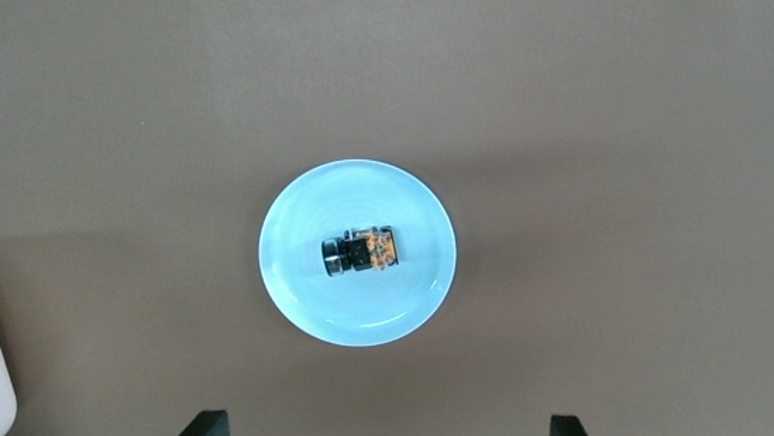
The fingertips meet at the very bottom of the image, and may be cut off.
the light blue plate located at (365, 308) fingertip range (inches) ... 15.1
